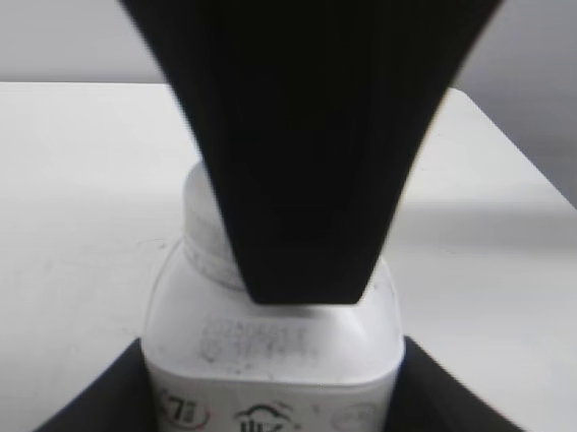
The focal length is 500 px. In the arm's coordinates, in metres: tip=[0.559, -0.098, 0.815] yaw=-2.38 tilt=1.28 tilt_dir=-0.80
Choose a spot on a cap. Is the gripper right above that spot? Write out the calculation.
Cap: pixel (202, 229)
Where the gripper would land: (272, 375)
Offset right in the picture: about -0.012 m
Offset up in the picture: about 0.003 m
Picture right, in the arm's axes = (cos(yaw), sin(yaw)) = (cos(-2.38), sin(-2.38)) = (-0.724, -0.690)
Picture up, in the arm's axes = (-sin(yaw), cos(yaw)) = (0.690, -0.724)
Move = offset right * picture right + offset up * picture up = -0.012 * (-0.724, -0.690) + 0.003 * (0.690, -0.724) = (0.011, 0.006) m
Goal = tip + move = (0.559, -0.098) + (0.011, 0.006) = (0.570, -0.092) m
Length of the move = sqrt(0.011^2 + 0.006^2) = 0.013 m
Lined up (within 0.02 m)? 0.013 < 0.02, so yes
